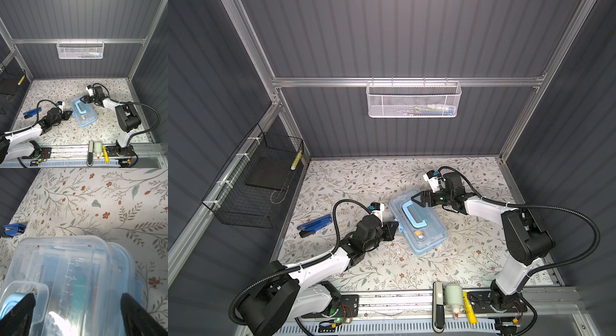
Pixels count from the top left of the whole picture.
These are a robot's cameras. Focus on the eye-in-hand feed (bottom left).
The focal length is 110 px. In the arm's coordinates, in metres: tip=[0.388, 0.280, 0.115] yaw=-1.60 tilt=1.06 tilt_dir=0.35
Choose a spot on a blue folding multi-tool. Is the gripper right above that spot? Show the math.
Blue folding multi-tool: at (14, 230)
Where the gripper would land: (113, 298)
Offset right in the image ≈ -0.360 m
Offset up in the image ≈ 0.232 m
Image right, in the arm's axes = (cos(yaw), sin(yaw)) = (cos(-1.60), sin(-1.60)) = (-0.029, -1.000)
Image up, in the arm's axes = (-sin(yaw), cos(yaw)) = (1.000, -0.029)
Move = offset right · image right + offset up · image up = -0.360 · (-0.029, -1.000) + 0.232 · (1.000, -0.029) = (0.242, 0.353) m
Target = tip + move = (0.388, 0.280) + (0.242, 0.353) = (0.630, 0.633) m
Length of the move = √(0.242² + 0.353²) = 0.428 m
Lined up (within 0.02 m)? 0.428 ≥ 0.02, so no
